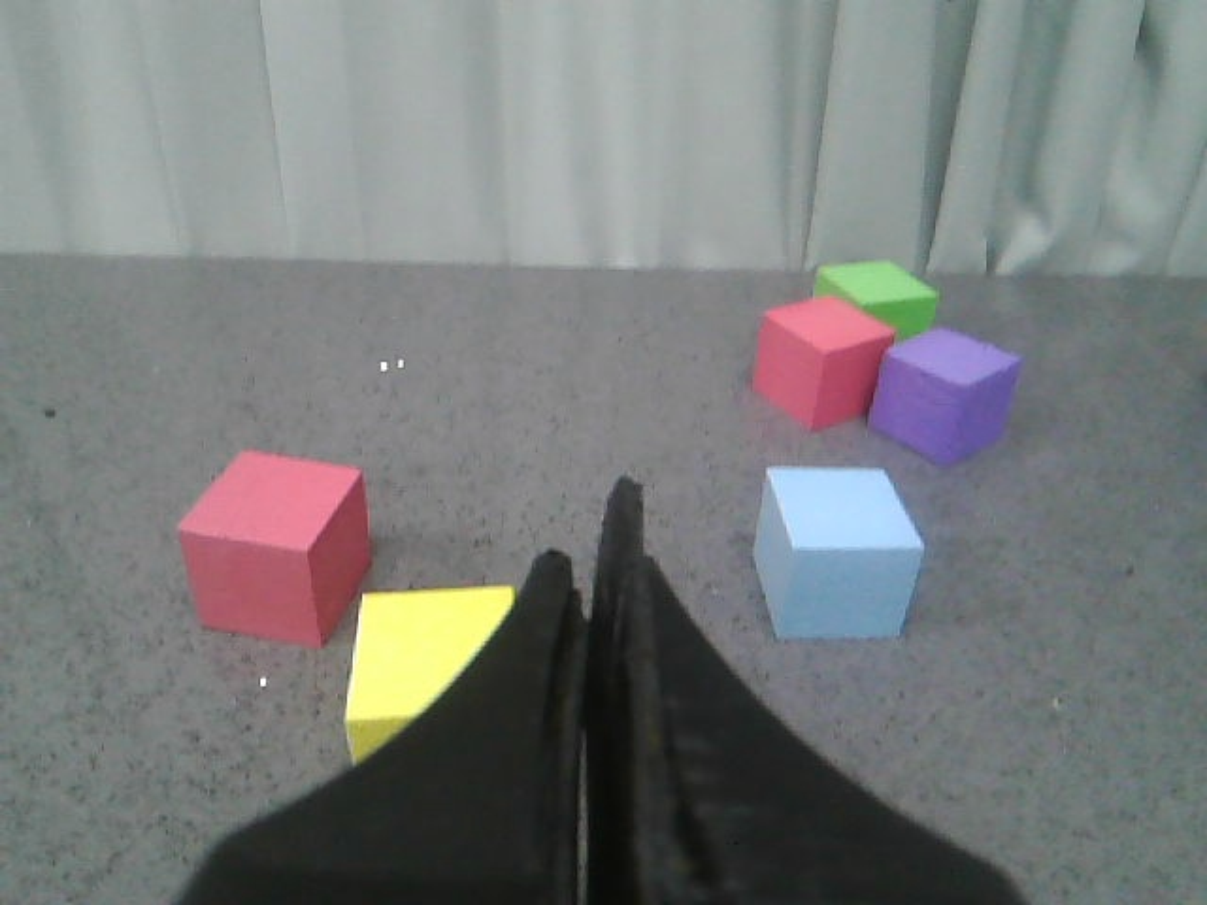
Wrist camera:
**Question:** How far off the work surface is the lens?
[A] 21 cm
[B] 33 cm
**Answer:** B

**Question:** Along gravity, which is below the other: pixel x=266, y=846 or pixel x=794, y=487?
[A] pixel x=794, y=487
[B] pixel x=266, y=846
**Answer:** A

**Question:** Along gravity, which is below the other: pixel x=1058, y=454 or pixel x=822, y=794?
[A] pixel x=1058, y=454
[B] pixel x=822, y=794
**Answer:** A

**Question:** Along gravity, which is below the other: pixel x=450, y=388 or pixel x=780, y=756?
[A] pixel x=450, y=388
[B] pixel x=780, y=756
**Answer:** A

